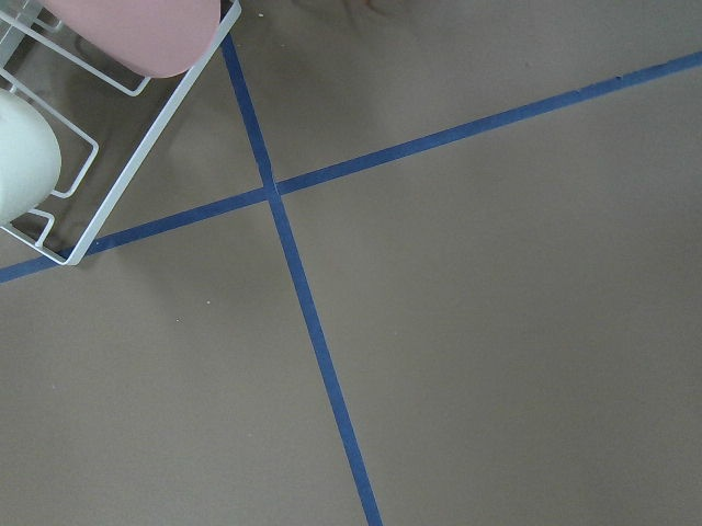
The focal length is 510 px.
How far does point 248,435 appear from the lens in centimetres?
36.3

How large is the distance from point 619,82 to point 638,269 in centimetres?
13.6

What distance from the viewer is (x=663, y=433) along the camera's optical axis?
0.361m

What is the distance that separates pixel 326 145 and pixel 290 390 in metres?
0.178

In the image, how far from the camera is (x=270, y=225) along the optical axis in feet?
1.204

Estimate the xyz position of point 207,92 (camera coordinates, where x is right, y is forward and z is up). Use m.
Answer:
(-0.104, 0.370, 0.126)

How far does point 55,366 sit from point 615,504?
41.1cm

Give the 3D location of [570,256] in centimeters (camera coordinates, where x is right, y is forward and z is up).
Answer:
(15.7, 36.5, 0.7)

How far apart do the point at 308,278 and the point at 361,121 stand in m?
0.120

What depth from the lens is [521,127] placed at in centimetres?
36.8

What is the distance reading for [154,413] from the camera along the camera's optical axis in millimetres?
364

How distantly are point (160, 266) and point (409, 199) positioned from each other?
7.29 inches

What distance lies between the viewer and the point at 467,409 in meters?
0.363

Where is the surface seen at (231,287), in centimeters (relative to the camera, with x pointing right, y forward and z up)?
(-8.6, 36.6, -1.5)

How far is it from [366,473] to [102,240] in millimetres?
252

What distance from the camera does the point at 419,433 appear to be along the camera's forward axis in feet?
1.189

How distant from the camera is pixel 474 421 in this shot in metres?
0.362

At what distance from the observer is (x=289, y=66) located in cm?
37.1
